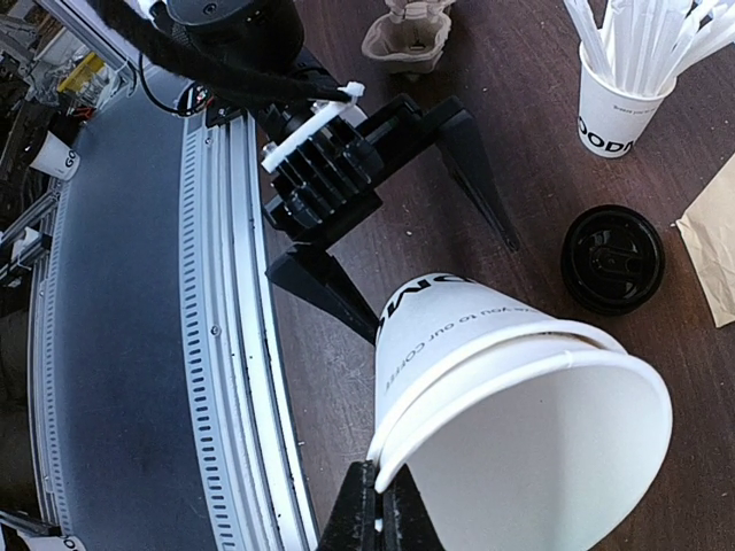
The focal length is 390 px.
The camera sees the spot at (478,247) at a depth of 35.3 centimeters.
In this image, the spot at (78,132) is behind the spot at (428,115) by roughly 49.5 centimeters.
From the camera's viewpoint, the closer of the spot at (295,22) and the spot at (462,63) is the spot at (295,22).
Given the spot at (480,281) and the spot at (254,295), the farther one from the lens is the spot at (254,295).
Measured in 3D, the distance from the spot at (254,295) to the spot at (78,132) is 70.7 centimeters.
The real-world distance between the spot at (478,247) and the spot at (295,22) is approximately 25.2 centimeters.
